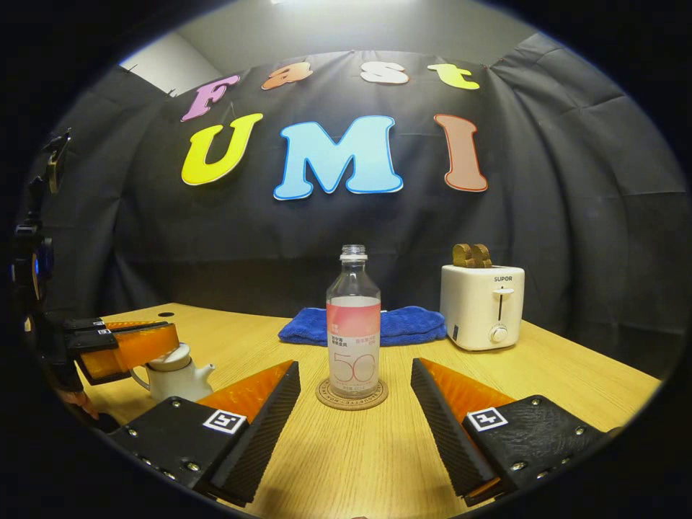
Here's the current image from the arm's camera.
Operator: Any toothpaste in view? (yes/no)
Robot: no
Operator: Is there a round coaster in this image? (yes/no)
Robot: yes
Operator: From the camera's point of view, is the fluffy blue towel or the surface at (x=330, y=157) farther away?
Robot: The surface at (x=330, y=157) is the more distant one.
Operator: What's the z-distance of the surface at (x=329, y=156) from the camera?
Robot: I'd estimate 55.6 cm.
Operator: What's the camera depth reading for the boxy white toaster?
Robot: Roughly 30.0 cm from the viewpoint.
